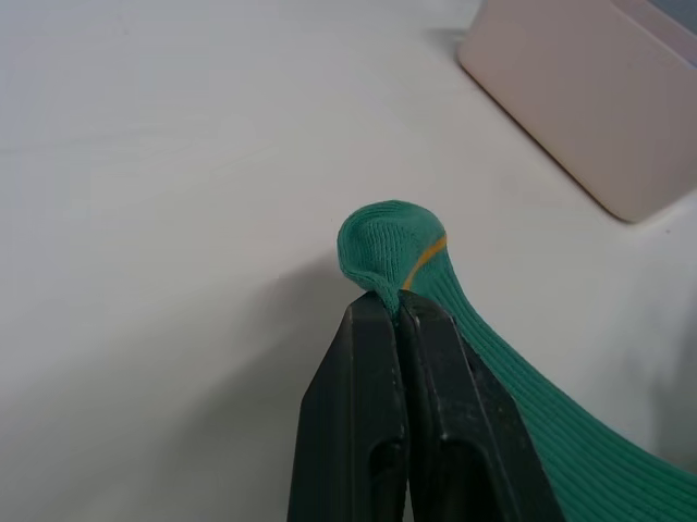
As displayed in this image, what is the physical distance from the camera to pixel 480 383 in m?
0.06

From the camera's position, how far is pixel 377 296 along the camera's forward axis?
0.08 m

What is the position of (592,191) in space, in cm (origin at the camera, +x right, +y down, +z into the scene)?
(17.3, -4.7, 30.7)

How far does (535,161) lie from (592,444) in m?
0.25

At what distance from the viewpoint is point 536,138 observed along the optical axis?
12.83 inches

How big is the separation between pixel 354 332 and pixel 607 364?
0.18m

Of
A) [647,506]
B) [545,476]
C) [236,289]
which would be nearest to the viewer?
[545,476]

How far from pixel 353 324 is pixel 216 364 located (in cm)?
6.6

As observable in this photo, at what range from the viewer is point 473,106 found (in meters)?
0.33

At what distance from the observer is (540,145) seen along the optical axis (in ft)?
1.10

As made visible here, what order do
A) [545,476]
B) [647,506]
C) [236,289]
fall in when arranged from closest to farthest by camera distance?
1. [545,476]
2. [647,506]
3. [236,289]

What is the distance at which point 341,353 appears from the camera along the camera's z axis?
0.223 ft

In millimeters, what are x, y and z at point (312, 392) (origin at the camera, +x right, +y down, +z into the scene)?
(-7, 21, 66)

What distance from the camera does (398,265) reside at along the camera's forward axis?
103 millimetres

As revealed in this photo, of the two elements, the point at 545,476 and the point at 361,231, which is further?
the point at 361,231

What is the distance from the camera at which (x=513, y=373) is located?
12.0cm

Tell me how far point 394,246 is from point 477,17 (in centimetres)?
30.0

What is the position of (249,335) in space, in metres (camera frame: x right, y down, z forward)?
(-0.033, 0.024, 0.130)

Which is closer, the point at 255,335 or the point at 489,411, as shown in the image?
the point at 489,411

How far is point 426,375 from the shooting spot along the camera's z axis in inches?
2.47

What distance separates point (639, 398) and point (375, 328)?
18.8cm

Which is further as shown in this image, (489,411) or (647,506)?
(647,506)

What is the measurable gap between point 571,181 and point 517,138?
51 mm
